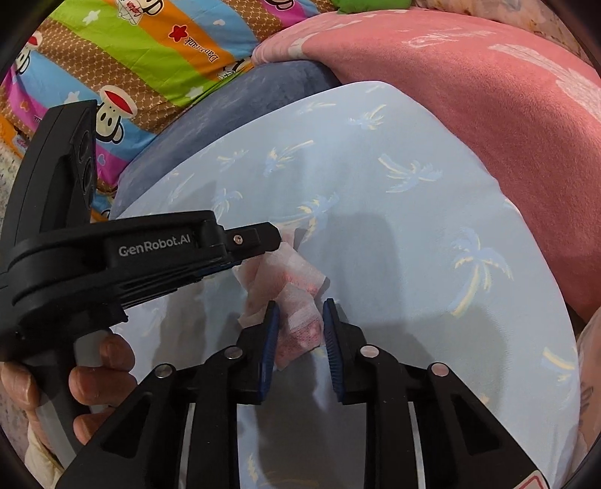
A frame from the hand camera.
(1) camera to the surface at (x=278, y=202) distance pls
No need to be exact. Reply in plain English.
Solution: About 18 centimeters.
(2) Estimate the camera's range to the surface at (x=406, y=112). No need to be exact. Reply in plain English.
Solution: About 18 centimeters from the camera.
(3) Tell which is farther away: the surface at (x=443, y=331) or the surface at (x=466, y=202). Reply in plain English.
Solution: It would be the surface at (x=466, y=202).
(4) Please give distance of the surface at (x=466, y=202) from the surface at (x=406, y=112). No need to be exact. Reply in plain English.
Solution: They're about 13 centimeters apart.
